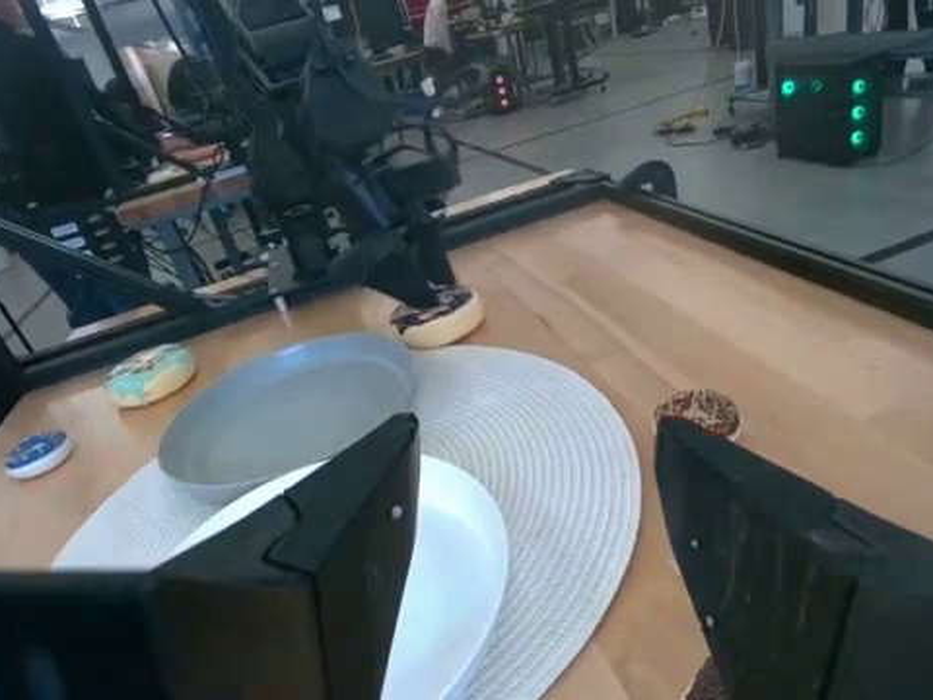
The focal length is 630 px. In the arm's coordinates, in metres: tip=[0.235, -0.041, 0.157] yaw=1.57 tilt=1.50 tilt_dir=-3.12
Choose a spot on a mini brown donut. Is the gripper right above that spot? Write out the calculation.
Mini brown donut: pixel (700, 407)
Going straight down, the gripper lands: below the image
Error right in the image ≈ 0.080 m
Error up in the image ≈ 0.224 m
Image right, in the arm's axes = (cos(yaw), sin(yaw)) = (cos(1.57), sin(1.57)) = (0.001, 1.000)
Image up, in the arm's axes = (-sin(yaw), cos(yaw)) = (-1.000, 0.001)
Move = error right × image right + error up × image up = 0.080 × (0.001, 1.000) + 0.224 × (-1.000, 0.001) = (-0.224, 0.080) m
New position = tip + move = (0.235, -0.041) + (-0.224, 0.080) = (0.011, 0.039) m
Distance to move = √((-0.224)² + 0.080²) = 0.238 m
Lined up (within 0.02 m)? 0.238 ≥ 0.02, so no
